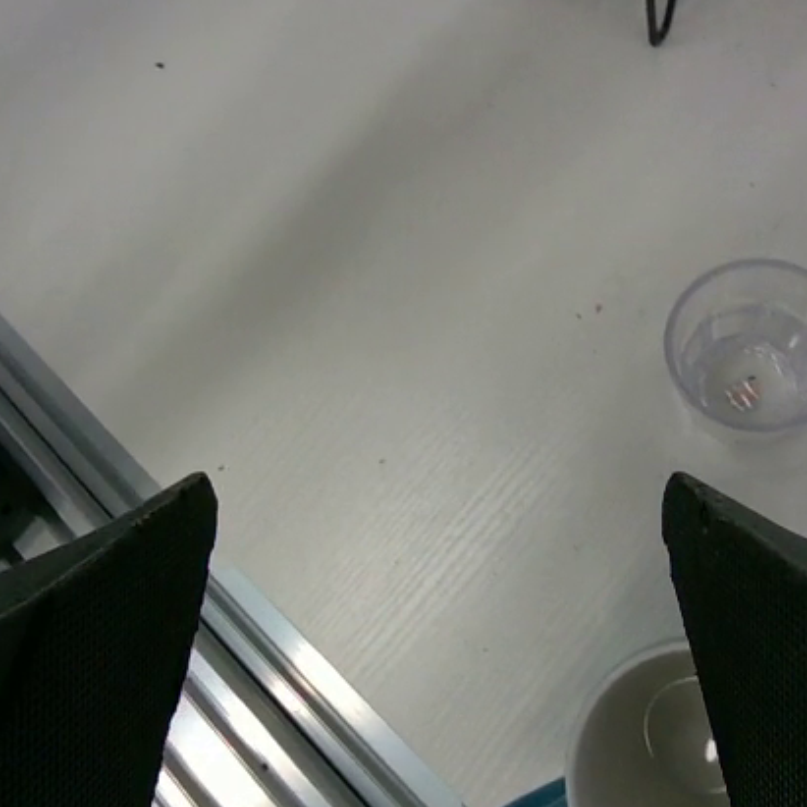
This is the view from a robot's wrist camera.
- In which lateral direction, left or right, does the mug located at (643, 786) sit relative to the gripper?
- Right
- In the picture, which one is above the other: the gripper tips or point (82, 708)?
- The gripper tips
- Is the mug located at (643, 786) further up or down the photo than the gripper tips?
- Down
